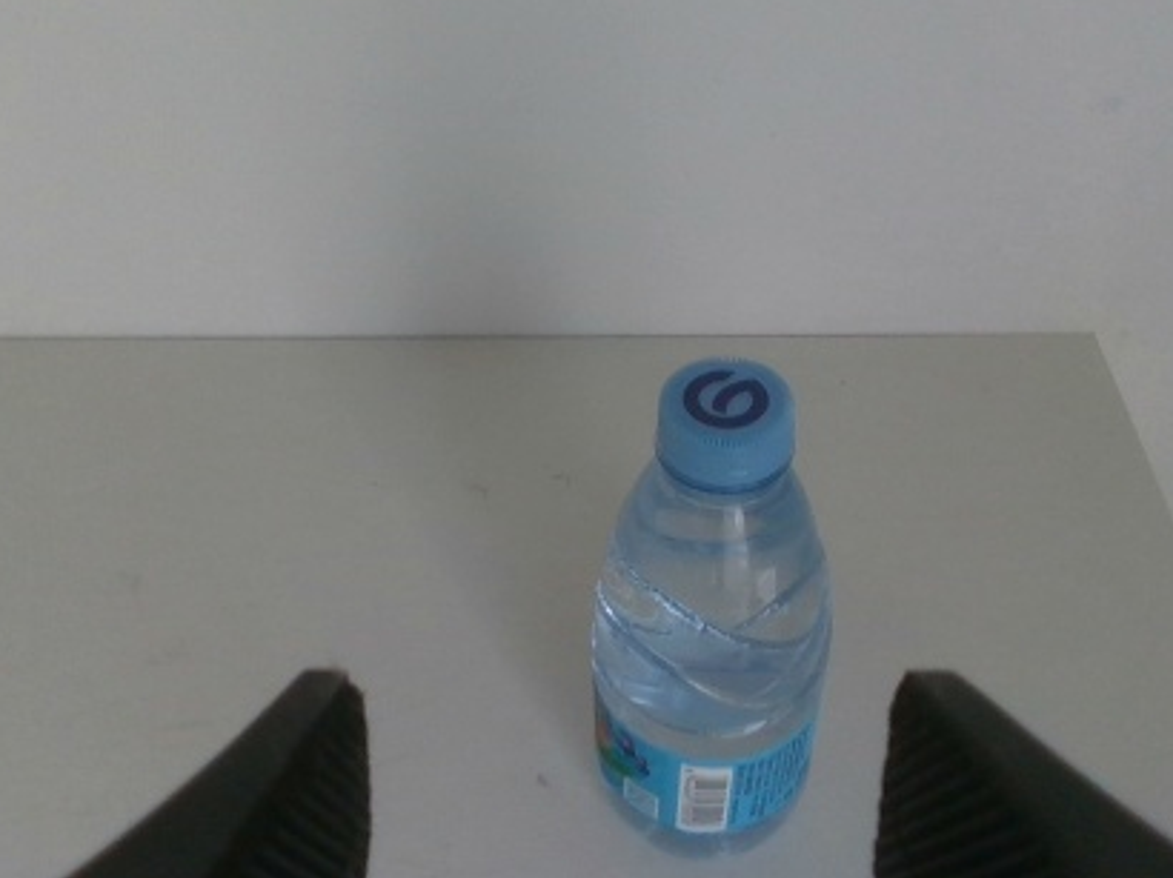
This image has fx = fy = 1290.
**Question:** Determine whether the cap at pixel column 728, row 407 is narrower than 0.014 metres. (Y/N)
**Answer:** N

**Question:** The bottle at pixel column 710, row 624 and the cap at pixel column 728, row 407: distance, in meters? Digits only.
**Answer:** 0.061

